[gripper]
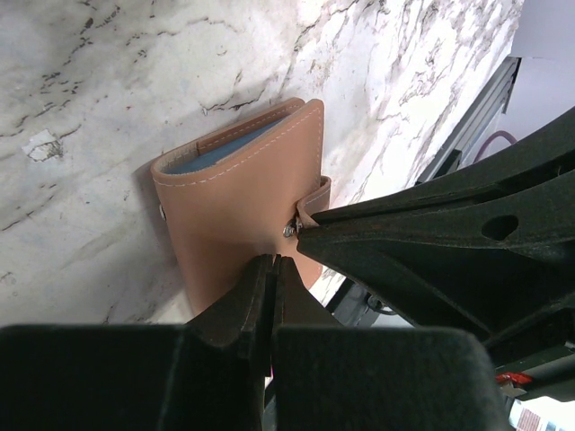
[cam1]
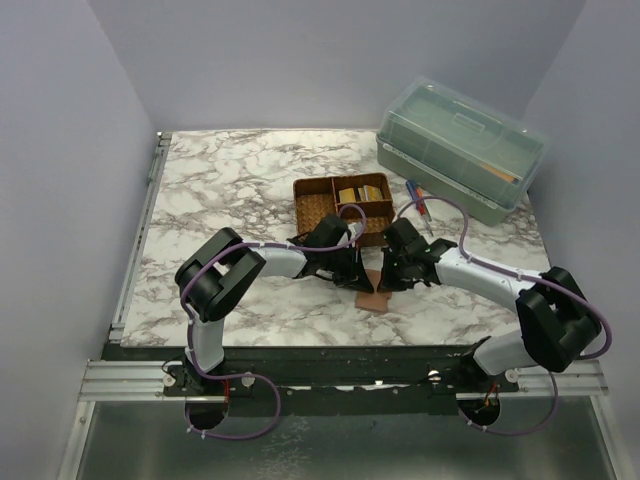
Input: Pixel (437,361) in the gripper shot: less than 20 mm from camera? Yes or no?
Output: No
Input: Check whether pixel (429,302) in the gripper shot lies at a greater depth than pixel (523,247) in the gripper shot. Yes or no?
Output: Yes
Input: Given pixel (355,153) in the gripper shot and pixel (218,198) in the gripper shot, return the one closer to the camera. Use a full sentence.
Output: Of pixel (355,153) in the gripper shot and pixel (218,198) in the gripper shot, the lower depth value goes to pixel (218,198) in the gripper shot.
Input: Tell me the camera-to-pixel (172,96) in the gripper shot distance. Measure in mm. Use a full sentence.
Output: Pixel (172,96) in the gripper shot has a depth from the camera of 106 mm.
